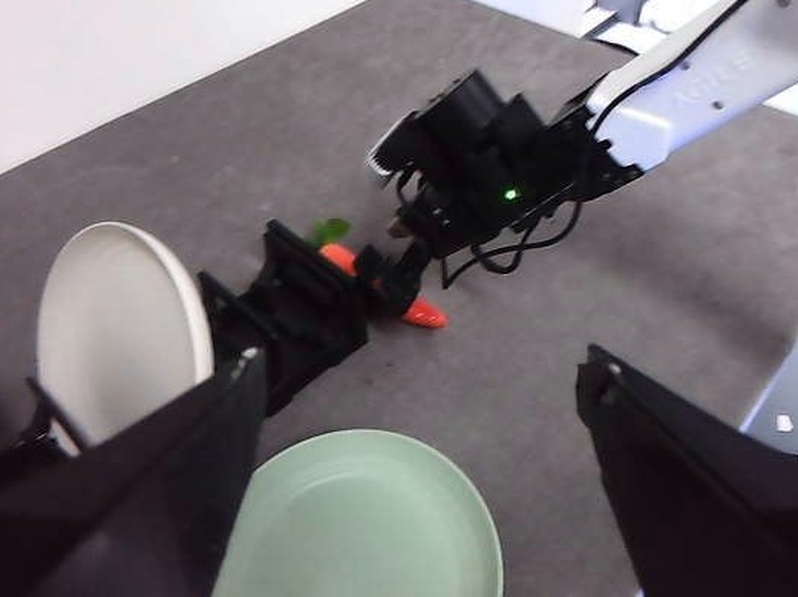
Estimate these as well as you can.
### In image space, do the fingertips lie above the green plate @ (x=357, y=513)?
Yes

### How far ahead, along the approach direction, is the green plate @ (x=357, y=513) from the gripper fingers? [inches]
About 11.3 inches

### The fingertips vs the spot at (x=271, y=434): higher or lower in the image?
Higher

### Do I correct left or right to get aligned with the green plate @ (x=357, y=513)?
Left

